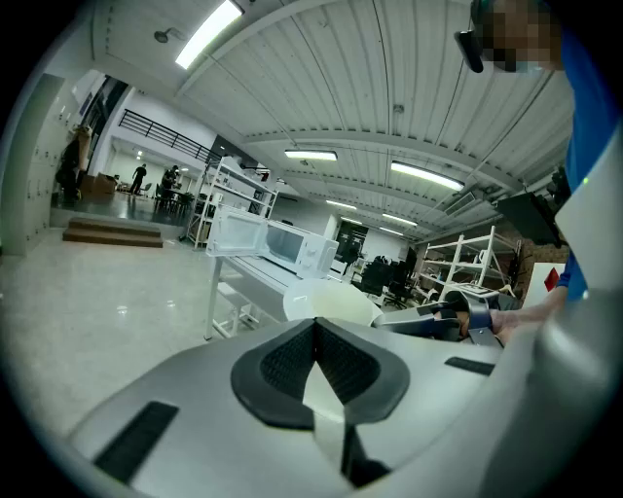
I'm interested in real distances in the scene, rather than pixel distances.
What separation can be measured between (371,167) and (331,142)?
111.6cm

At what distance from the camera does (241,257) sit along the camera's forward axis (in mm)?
821

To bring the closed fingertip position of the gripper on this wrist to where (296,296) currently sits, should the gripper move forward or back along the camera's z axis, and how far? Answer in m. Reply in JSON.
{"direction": "forward", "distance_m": 0.085}

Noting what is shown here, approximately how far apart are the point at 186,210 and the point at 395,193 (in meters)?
5.984

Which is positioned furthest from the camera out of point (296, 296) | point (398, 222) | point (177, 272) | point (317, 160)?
point (398, 222)

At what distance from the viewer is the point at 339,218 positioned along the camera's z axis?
16.690 ft

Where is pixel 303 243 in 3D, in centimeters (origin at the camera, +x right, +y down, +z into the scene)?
(-5.5, -2.8, 81.5)

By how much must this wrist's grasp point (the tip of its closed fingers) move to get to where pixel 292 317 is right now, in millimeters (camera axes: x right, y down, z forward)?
(-33, 31, 60)

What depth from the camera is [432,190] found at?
8.981 ft

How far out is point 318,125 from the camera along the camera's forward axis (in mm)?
2209

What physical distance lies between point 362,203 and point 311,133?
3139mm

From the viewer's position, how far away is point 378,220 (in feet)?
15.360

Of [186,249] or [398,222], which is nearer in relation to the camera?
[186,249]

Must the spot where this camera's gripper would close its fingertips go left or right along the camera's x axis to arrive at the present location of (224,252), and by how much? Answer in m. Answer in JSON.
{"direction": "left", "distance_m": 0.454}

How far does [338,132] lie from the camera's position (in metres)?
2.176

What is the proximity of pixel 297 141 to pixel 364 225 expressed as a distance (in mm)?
3356

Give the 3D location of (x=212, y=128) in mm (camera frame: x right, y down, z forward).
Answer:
(-2306, -2763, 2427)

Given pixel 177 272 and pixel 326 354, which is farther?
pixel 177 272

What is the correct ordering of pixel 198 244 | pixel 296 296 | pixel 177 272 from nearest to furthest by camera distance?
pixel 296 296 < pixel 177 272 < pixel 198 244

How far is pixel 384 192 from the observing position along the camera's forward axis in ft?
12.163

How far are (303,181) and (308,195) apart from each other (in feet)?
1.750

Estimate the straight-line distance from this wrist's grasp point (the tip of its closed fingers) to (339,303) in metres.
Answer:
0.089

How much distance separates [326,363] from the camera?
88 millimetres

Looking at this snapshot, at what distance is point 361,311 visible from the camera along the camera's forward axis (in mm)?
187

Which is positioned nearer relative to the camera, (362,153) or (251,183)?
(362,153)

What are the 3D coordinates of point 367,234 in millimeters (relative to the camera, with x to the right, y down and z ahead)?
(1839, -469, 4799)

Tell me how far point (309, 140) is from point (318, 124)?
0.382 meters
